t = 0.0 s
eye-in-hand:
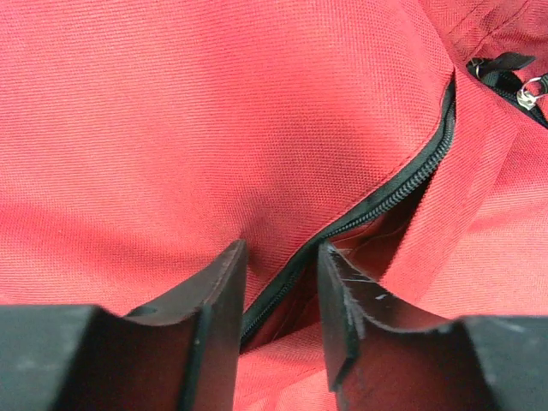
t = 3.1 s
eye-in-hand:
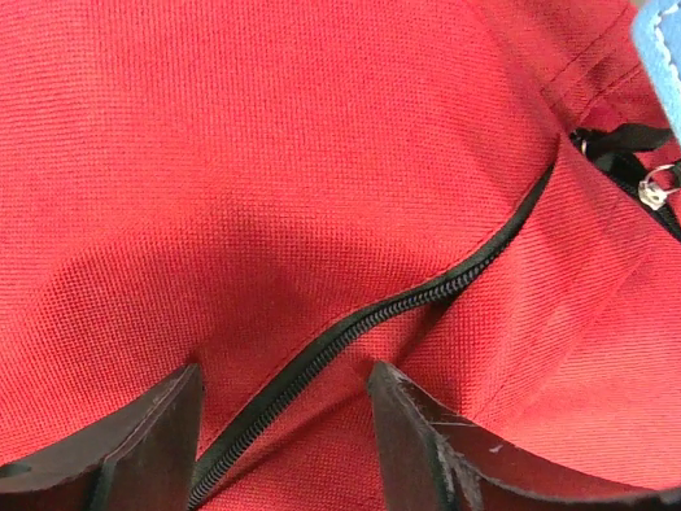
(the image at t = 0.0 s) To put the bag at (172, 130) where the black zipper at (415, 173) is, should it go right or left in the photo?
right
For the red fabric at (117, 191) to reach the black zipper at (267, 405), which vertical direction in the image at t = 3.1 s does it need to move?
down
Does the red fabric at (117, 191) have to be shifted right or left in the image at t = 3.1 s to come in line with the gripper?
right
